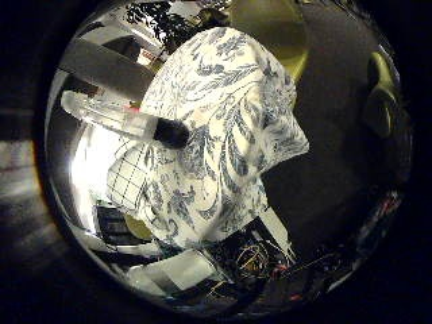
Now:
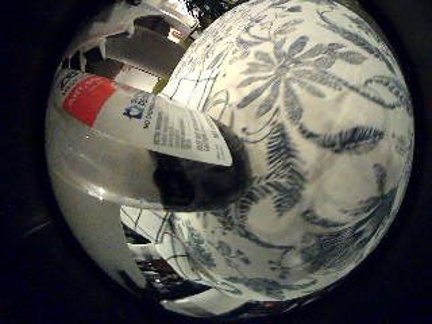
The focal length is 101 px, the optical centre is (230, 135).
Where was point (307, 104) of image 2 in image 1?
[177, 111]
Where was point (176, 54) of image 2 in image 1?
[145, 79]
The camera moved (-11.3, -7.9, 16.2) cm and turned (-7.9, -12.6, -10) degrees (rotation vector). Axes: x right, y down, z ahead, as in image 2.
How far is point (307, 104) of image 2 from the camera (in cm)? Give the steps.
Match in image 1: (177, 111)
Lens distortion: too large to triangulate
Depth ~ 5.9 cm
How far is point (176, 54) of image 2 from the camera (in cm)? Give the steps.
Match in image 1: (145, 79)
Lens distortion: too large to triangulate
Depth ~ 112.8 cm
